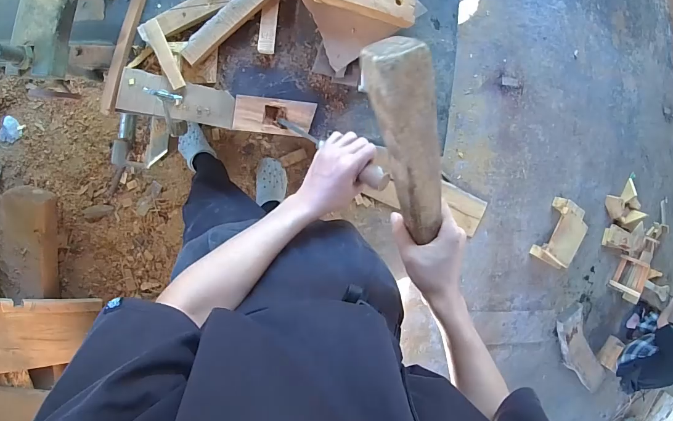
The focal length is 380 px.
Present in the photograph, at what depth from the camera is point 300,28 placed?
0.679 metres

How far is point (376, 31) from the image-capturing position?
644mm

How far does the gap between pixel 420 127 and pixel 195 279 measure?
305 mm

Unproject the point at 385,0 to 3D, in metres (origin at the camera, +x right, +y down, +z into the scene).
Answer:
(0.093, -0.368, 0.594)

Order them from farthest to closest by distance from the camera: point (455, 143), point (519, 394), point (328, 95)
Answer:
point (455, 143) → point (328, 95) → point (519, 394)

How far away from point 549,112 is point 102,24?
185.2 centimetres

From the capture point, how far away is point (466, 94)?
151.4cm

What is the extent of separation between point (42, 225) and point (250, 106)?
3.781 ft

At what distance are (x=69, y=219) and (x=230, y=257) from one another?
1.265 metres

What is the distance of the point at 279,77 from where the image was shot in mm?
693

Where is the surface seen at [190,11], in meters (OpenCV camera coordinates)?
(-0.277, -0.377, 0.614)

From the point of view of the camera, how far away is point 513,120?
62.39 inches

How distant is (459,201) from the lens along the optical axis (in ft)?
5.159

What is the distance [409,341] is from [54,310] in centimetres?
159.8

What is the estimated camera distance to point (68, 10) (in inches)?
15.79

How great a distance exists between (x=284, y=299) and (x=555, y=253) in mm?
1595

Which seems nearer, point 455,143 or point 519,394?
point 519,394

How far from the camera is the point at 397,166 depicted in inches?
15.42

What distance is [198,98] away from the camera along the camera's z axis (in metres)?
0.649

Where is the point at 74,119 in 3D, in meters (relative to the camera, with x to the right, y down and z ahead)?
(-1.058, -0.348, 1.235)

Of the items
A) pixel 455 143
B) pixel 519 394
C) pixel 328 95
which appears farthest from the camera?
pixel 455 143
